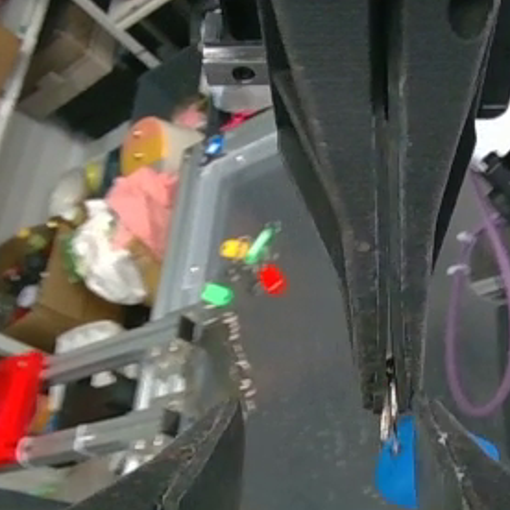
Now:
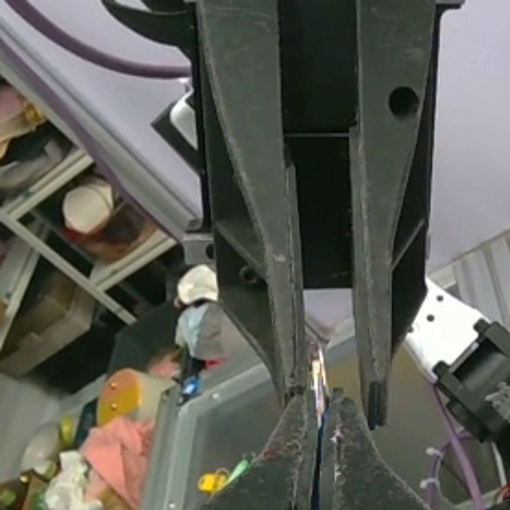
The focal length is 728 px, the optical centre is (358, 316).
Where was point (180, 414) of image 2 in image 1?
[202, 175]
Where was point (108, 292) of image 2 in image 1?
[128, 31]
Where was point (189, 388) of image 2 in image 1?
[212, 148]
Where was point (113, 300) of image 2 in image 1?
[135, 40]
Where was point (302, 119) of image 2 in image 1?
moved
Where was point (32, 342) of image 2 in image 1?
[52, 82]
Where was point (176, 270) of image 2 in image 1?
[200, 9]
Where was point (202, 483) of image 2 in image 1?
[224, 248]
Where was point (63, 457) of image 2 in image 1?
[90, 205]
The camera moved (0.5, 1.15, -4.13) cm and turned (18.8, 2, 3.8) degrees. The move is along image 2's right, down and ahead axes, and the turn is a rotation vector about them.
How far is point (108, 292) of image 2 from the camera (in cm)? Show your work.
In image 1: (128, 31)
Lens distortion: small
With the camera's turn undone = (128, 31) rotated by (-18.8, -2, -3.8) degrees = (106, 297)
Parallax in y = 297 - 292 = 5 px, too small to triangulate
Estimated depth ≈ 280.0 cm
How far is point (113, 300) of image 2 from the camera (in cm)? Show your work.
In image 1: (135, 40)
Lens distortion: small
With the camera's turn undone = (135, 40) rotated by (-18.8, -2, -3.8) degrees = (112, 304)
Parallax in y = 304 - 300 = 4 px, too small to triangulate
Estimated depth ≈ 280.8 cm
